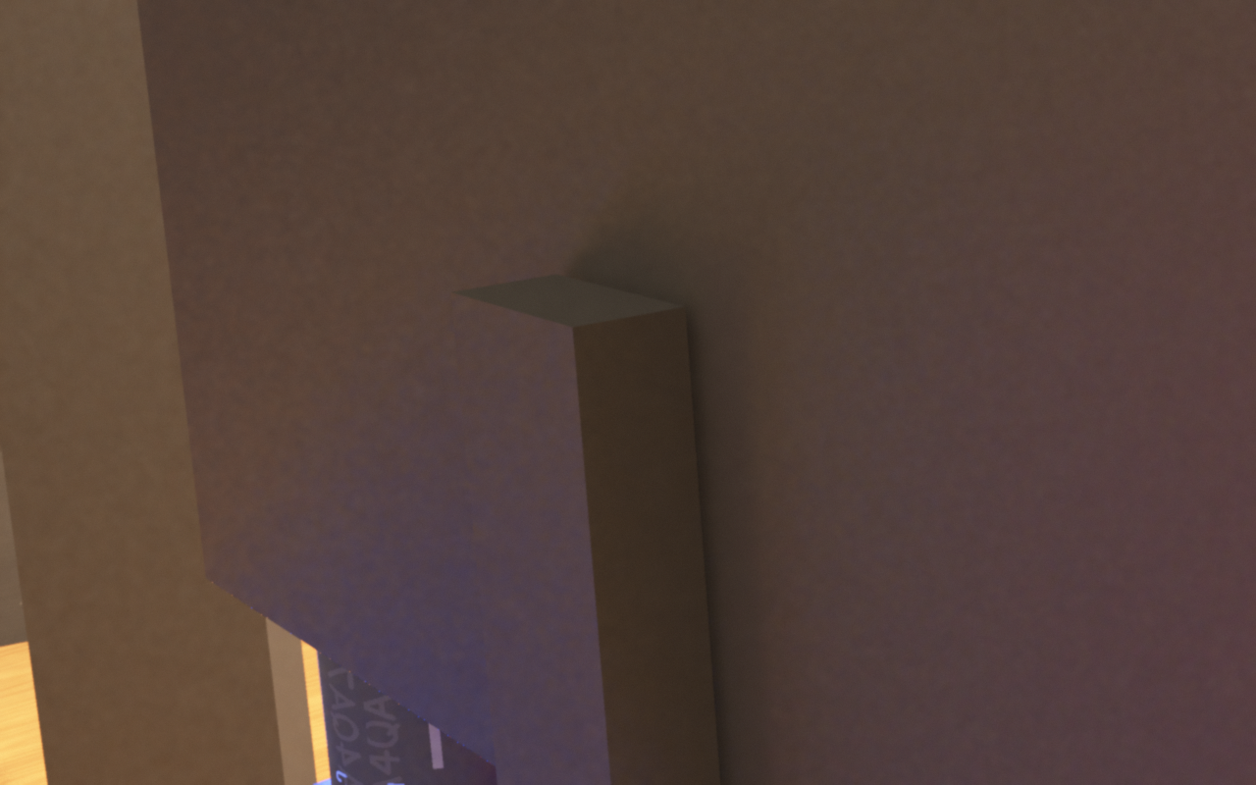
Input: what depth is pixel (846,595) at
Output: 0.459 m.
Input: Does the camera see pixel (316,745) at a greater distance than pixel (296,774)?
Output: Yes.
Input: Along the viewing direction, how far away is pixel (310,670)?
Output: 3.099 m.
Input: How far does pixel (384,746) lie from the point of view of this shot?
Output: 0.887 m.
